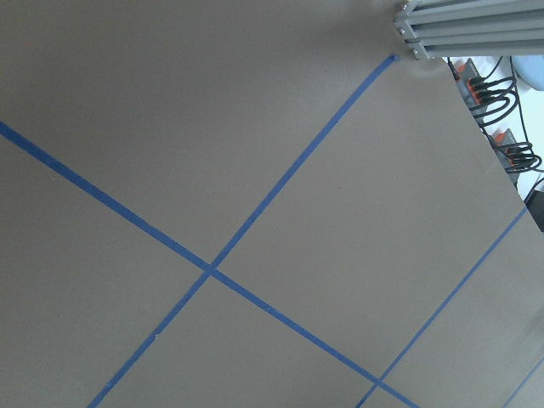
Query: distance point 72,290 and point 327,65
Give it in cm.
Result: 38.1 cm
Query: distance point 218,59 and point 113,392
Give it in cm.
Result: 40.9 cm
Query: distance point 108,189 and point 350,339
Give it in cm.
Result: 42.4 cm
Query: Depth check: is point 113,392 in front of point 532,39 from the camera's point of view?
Result: no
Query: Tell me if point 72,290 is nearer to the camera than 30 cm.
Result: no
Query: the depth at point 350,339 (cm)?
Result: 61.7 cm
Query: Need depth of point 218,59 from the camera. Give it in cm.
Result: 41.2 cm
Query: What's the range from the camera to point 108,189 (cm)?
Result: 40.8 cm
